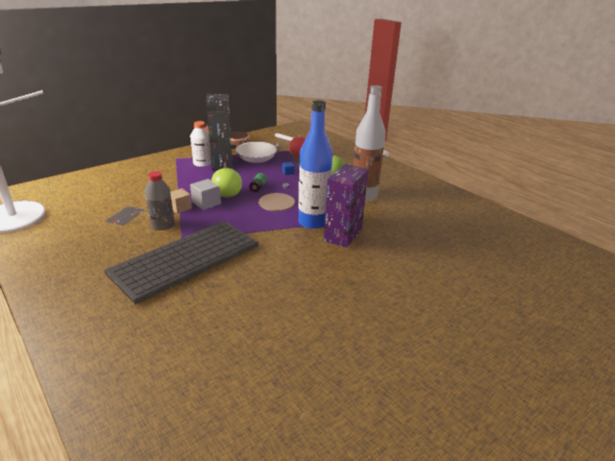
(1) Along the viewing direction, how far away is the bottle at (314, 171)? Round it. Say it as you would aloud.
Solution: Forty-one inches.
(2) The keyboard at (179, 261) or pixel (39, 337), which one's closer?
Solution: Pixel (39, 337).
(3) From the camera, how far is the bowl at (256, 151)? Round it. Say it as you would aloud.
Solution: Fifty-nine inches.
(4) For my depth test, please say which of pixel (227, 158) and pixel (36, 204) is the farther object.
Solution: Pixel (227, 158).
(5) Give me the range from the camera to pixel (260, 184). Round it. Say it as you would aloud.
Solution: Fifty inches.
(6) Relative to the camera, is pixel (341, 254) farther off than pixel (65, 115)? Return a boolean.
Solution: False
(7) Taking depth into account, what's the distance between the bowl at (256, 151) and pixel (201, 404)? Round it. Say it as you would aloud.
Solution: Thirty-eight inches.
